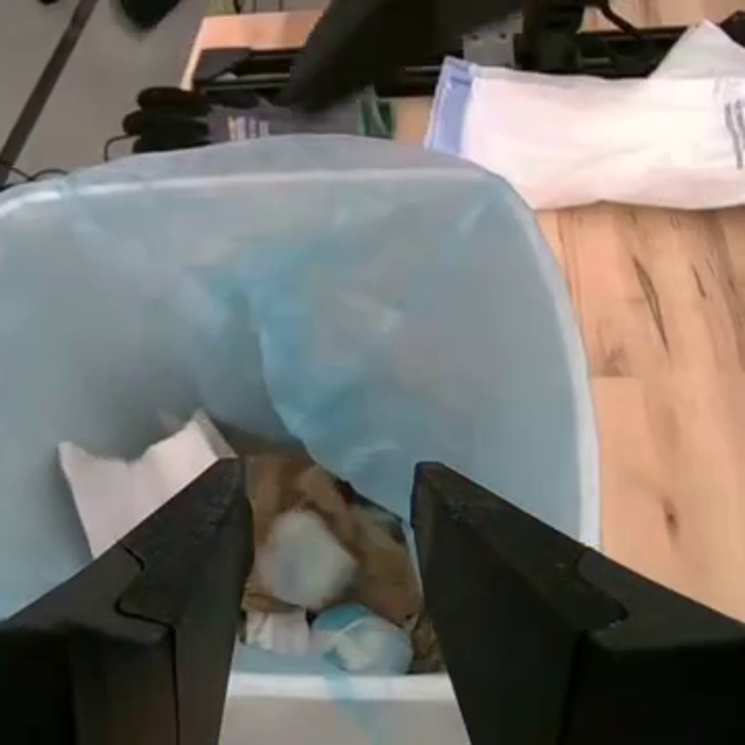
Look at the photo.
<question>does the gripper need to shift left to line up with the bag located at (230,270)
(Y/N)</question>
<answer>Y</answer>
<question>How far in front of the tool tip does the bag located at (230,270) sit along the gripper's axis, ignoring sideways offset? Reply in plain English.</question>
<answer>It's 181 mm.</answer>
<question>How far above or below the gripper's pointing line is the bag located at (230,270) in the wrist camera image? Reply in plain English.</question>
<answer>Just 3 mm up.</answer>
